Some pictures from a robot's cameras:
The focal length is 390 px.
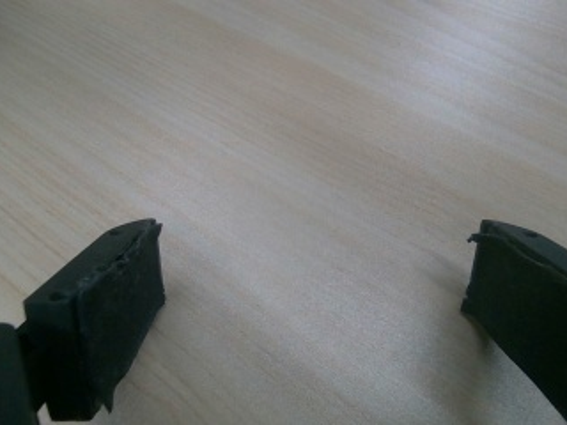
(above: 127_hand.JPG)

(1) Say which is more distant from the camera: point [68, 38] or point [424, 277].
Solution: Point [68, 38] sits farther back.
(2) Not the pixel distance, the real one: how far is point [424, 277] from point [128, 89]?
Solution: About 119 mm.
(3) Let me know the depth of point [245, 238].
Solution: The camera is 112 mm from point [245, 238].
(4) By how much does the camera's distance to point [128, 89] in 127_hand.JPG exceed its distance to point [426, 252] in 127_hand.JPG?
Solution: Point [128, 89] in 127_hand.JPG is 29 mm farther back.
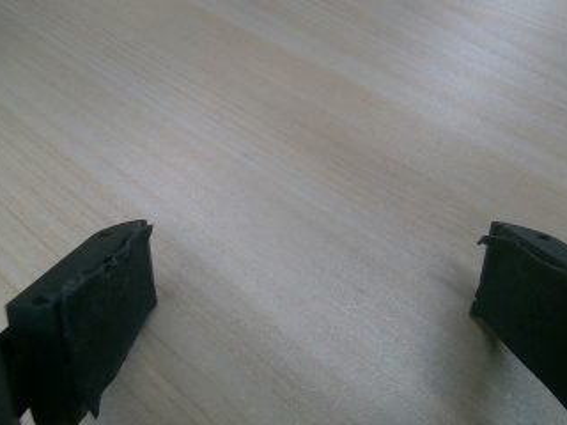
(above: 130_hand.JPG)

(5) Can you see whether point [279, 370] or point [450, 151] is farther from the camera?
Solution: Point [450, 151] sits farther back.
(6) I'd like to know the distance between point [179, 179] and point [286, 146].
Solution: Looks like 36 mm.
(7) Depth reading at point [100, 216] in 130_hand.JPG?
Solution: Around 113 mm.
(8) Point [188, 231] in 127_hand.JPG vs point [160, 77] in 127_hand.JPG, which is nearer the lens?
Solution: Pretty sure it's point [188, 231] in 127_hand.JPG.
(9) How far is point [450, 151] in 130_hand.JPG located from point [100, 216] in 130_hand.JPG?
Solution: 112 mm
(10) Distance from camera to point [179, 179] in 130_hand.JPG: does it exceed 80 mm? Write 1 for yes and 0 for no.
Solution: 1
